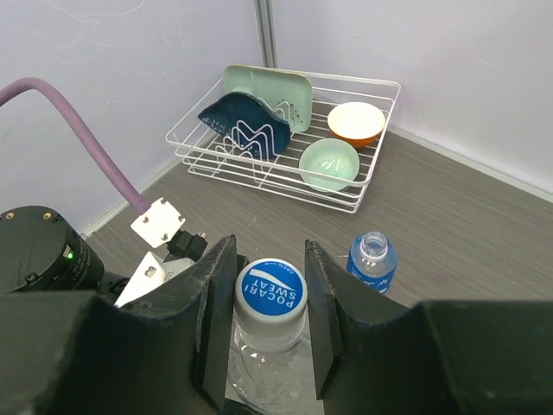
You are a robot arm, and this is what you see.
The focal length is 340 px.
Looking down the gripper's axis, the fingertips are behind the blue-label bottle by 0.122 m.
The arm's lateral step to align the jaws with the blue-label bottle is 0.112 m right.
